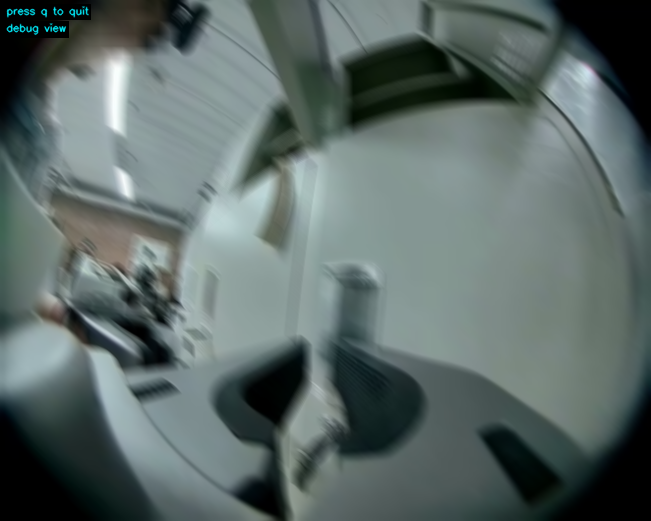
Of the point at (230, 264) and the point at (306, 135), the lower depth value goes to the point at (306, 135).
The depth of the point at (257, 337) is 17 centimetres.
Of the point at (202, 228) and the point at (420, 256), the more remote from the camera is the point at (202, 228).
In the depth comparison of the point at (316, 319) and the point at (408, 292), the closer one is the point at (408, 292).
